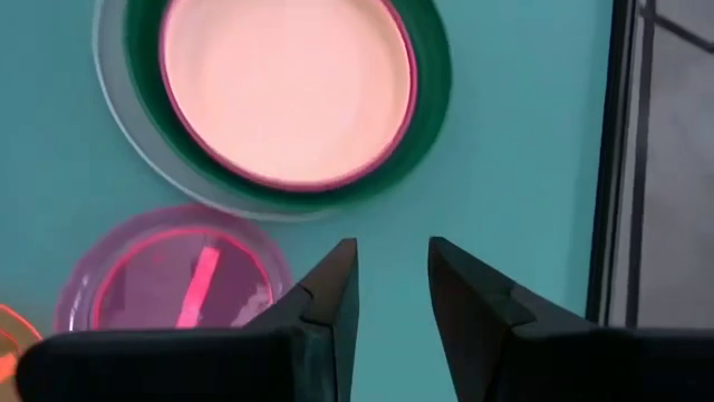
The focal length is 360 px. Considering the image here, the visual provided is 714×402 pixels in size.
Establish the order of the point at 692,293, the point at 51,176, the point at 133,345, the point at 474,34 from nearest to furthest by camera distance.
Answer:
1. the point at 133,345
2. the point at 51,176
3. the point at 474,34
4. the point at 692,293

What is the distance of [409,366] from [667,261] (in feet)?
1.180

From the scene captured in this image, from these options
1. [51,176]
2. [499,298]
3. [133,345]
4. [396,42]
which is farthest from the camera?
[396,42]

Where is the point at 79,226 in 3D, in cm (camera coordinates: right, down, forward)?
(-19.5, 1.7, 25.3)

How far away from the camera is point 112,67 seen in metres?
0.268

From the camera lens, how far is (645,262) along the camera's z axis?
423 millimetres

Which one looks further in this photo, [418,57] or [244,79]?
[418,57]

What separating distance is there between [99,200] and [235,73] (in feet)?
0.449

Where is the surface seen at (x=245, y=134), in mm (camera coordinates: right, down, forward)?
(-83, -51, 275)

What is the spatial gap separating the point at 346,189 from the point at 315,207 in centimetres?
2.9

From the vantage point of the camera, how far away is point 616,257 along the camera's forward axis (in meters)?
0.408

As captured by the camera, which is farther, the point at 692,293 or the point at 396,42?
the point at 692,293

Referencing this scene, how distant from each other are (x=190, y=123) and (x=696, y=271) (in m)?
0.598

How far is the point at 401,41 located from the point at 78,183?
0.909 ft

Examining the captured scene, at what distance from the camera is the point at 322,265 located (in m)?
0.085

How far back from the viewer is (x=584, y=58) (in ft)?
1.416

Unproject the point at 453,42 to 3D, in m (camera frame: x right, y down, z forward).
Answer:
(0.102, -0.165, 0.374)

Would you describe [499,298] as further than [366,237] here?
No

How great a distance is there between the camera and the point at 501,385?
62mm

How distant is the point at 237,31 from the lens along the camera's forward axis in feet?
0.929

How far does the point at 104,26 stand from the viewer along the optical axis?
0.268 meters

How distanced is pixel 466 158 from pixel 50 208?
0.348 meters

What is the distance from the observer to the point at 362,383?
0.303m
